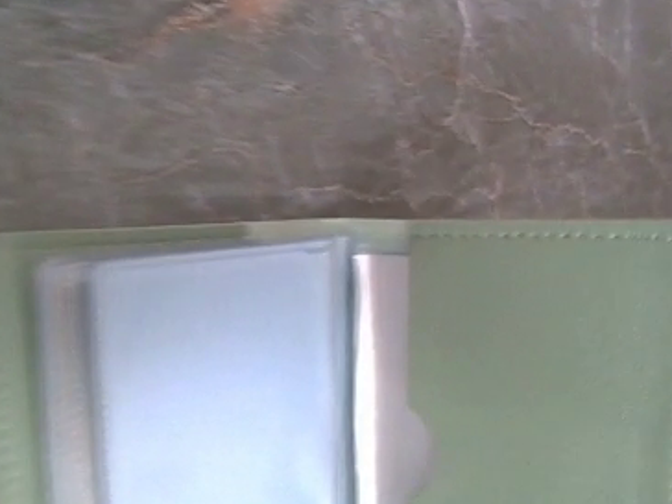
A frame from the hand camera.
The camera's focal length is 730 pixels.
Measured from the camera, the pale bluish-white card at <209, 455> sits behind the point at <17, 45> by 2.1cm.
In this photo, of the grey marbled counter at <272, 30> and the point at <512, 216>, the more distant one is the point at <512, 216>.
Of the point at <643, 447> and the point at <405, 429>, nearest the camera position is the point at <643, 447>.
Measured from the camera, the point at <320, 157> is 17.3cm away.
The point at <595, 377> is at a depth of 15.2cm.
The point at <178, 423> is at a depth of 15.2cm.
